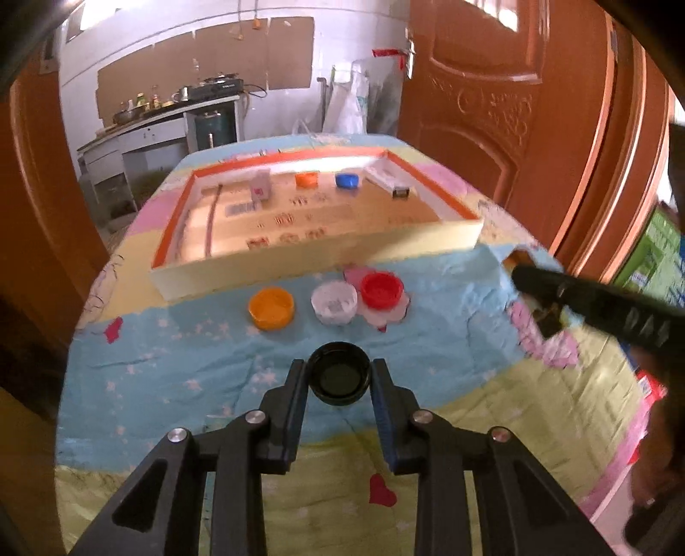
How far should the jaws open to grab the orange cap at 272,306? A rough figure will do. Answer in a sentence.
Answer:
The orange cap at 272,306 is approximately 31 mm in width.
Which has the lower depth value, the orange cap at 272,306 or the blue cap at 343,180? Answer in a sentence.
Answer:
In the comparison between the orange cap at 272,306 and the blue cap at 343,180, the closer to the camera is the orange cap.
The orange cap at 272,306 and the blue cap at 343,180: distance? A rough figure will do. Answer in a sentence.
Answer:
The actual distance between the orange cap at 272,306 and the blue cap at 343,180 is close to 204 mm.
